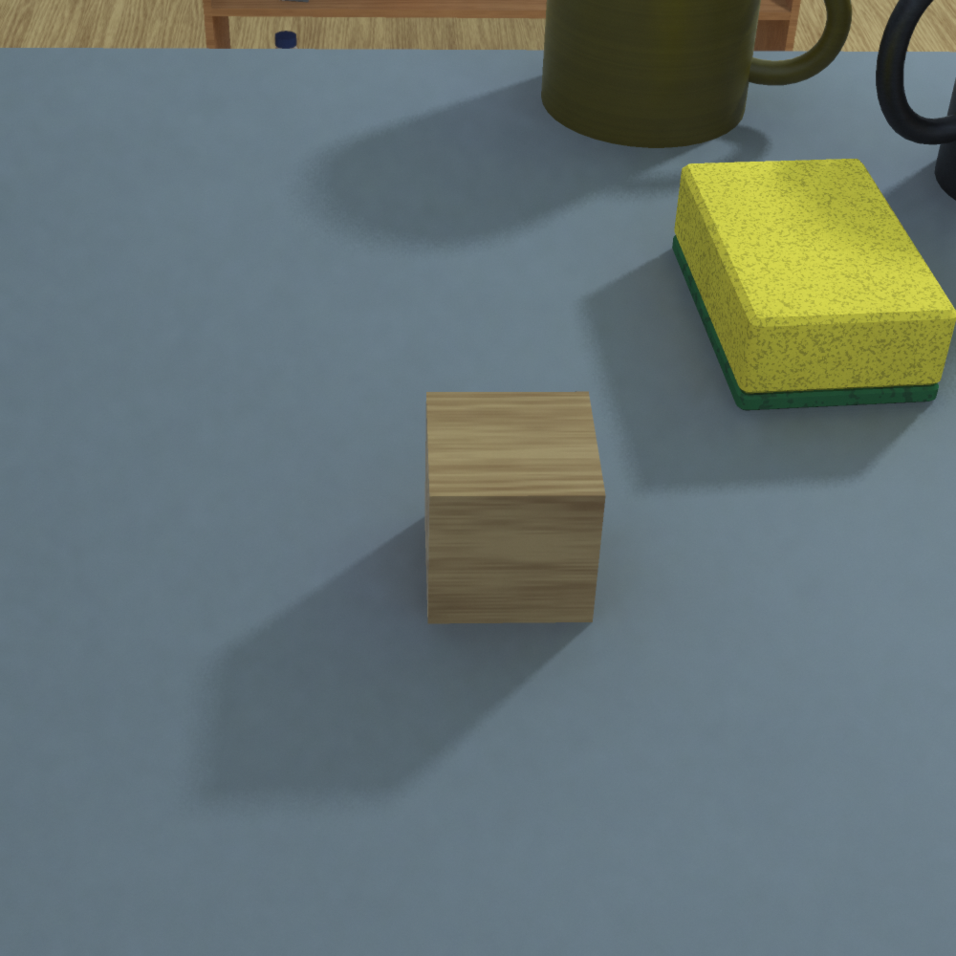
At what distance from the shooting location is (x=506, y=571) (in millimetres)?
424

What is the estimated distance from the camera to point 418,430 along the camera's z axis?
1.643ft

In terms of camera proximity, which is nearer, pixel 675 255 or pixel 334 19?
pixel 675 255

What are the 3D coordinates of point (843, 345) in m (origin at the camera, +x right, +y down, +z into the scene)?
(0.113, -0.041, 0.501)

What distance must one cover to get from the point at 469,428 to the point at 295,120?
0.903 ft

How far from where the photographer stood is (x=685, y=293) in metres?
0.567

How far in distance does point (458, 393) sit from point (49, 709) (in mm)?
135

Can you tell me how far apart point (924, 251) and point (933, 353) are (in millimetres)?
99

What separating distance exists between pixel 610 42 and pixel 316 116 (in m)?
0.124

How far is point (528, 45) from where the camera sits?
2.603 meters

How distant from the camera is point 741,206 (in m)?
0.545

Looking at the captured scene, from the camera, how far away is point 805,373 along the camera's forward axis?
0.506 metres

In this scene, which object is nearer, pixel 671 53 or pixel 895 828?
pixel 895 828

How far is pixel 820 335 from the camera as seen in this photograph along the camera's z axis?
0.497 meters

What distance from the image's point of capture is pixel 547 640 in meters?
0.431

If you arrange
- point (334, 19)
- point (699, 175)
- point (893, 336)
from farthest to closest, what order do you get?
point (334, 19), point (699, 175), point (893, 336)

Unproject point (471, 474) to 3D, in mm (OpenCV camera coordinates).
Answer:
(-2, -1, 414)
